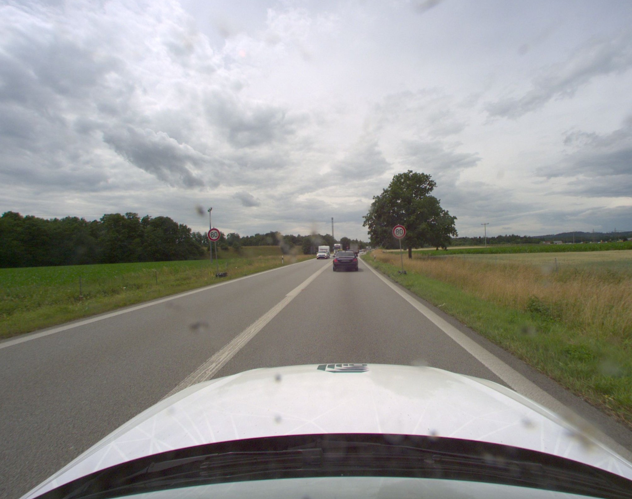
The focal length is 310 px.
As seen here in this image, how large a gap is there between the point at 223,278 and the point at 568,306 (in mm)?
15649

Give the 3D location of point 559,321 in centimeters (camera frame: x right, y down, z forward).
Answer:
(553, 160, 652)

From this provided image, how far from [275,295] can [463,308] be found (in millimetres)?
6012

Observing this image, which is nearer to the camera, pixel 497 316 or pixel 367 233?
pixel 497 316

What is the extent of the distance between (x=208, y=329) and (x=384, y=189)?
3486cm

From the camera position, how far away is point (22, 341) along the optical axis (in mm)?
5810

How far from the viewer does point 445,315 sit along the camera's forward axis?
21.9ft

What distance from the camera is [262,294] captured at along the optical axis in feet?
36.2

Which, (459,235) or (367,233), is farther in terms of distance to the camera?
(367,233)

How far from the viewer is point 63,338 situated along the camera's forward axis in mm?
5958

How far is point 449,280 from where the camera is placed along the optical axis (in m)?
17.3

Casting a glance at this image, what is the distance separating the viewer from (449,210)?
40.5 meters

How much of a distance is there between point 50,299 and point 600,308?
18.4 m

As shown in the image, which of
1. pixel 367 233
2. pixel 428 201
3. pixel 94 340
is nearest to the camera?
pixel 94 340

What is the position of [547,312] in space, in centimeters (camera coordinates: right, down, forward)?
(558, 149, 695)

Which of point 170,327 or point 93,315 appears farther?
point 93,315

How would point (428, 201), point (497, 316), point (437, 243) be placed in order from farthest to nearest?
point (437, 243) > point (428, 201) > point (497, 316)

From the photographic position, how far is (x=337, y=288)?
11953 millimetres

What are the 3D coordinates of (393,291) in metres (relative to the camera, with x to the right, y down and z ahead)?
(2.81, 1.48, 10.84)

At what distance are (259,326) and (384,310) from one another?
3.10m

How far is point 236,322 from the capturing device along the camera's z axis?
6775mm

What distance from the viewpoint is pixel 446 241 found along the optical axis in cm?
3746

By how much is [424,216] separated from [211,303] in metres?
31.3
